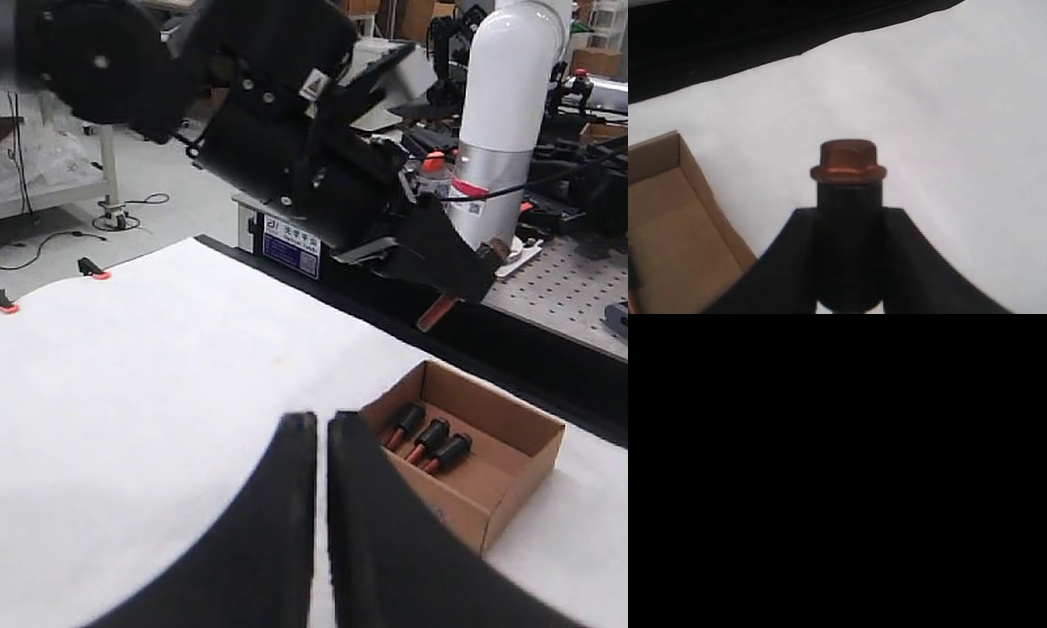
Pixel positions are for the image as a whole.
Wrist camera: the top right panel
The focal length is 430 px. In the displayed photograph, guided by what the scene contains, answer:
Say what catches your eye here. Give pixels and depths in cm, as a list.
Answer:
- copper bolt (848, 163): 10.3 cm

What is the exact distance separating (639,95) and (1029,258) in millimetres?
414

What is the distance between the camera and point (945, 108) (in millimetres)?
516

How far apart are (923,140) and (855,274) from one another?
0.388m

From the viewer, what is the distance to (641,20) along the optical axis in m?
0.402

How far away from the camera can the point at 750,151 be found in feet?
1.334

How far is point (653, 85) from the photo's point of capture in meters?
0.418

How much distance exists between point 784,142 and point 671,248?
140mm

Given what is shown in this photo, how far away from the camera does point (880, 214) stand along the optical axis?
107 mm

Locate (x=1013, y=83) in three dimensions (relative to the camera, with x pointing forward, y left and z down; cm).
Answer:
(58.4, -24.2, -10.2)

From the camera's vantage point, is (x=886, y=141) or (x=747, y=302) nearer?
(x=747, y=302)

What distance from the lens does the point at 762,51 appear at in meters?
0.480

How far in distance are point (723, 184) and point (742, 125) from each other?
67 mm

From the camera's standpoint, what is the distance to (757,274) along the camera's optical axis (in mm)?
84

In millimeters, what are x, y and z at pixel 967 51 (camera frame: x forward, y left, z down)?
(591, -183, -149)

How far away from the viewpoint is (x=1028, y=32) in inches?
24.79

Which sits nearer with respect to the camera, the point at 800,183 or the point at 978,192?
the point at 800,183
